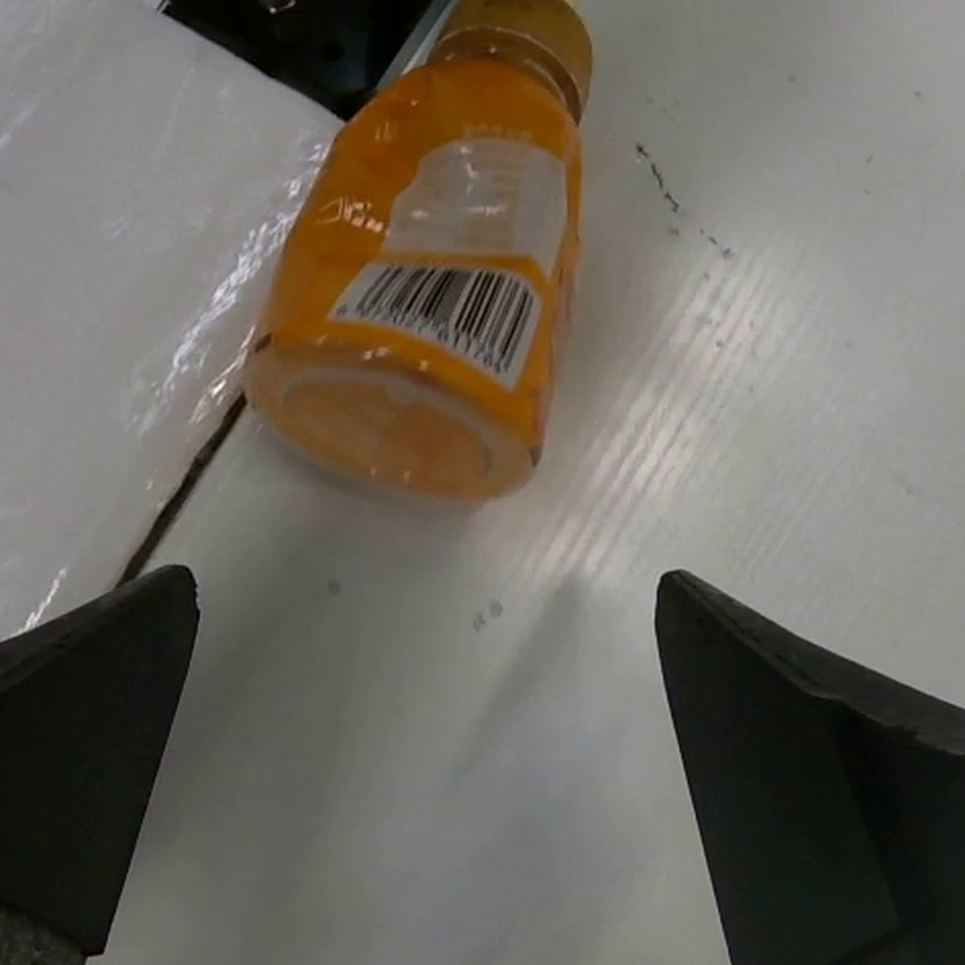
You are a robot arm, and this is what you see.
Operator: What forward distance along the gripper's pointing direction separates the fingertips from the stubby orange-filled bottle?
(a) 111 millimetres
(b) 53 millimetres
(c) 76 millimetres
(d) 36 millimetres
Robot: (d)
